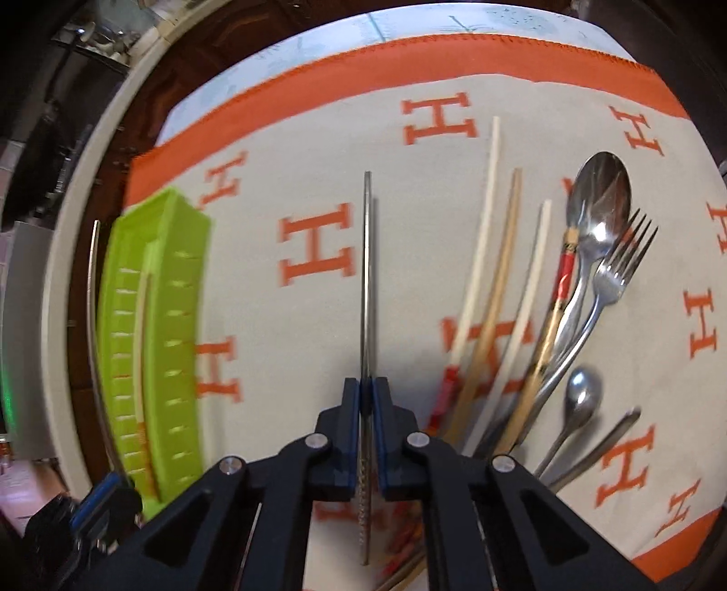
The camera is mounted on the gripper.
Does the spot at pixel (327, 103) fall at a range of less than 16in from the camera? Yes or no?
Yes.

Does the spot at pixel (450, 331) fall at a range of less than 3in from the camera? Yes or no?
No.

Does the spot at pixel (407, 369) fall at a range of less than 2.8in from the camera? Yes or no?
No.

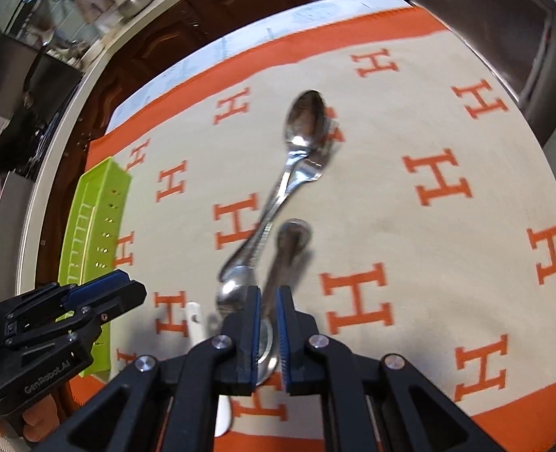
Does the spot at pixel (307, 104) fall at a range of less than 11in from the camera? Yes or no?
Yes.

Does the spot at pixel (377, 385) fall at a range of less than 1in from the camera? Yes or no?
No.

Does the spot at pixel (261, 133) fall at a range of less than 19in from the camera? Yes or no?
Yes.

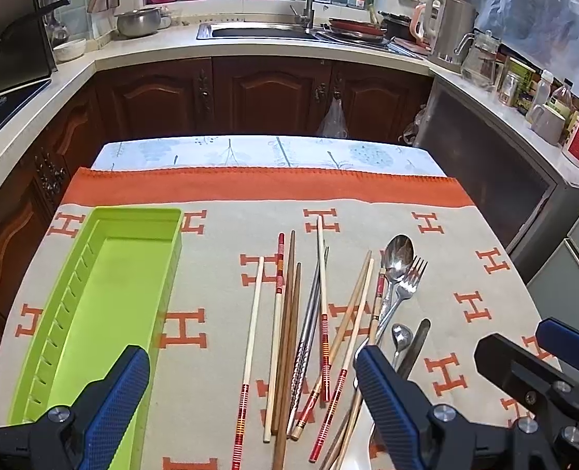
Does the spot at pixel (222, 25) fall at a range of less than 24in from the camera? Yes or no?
No.

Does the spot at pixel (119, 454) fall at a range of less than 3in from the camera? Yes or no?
No.

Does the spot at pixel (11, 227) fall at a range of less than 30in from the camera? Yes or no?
Yes.

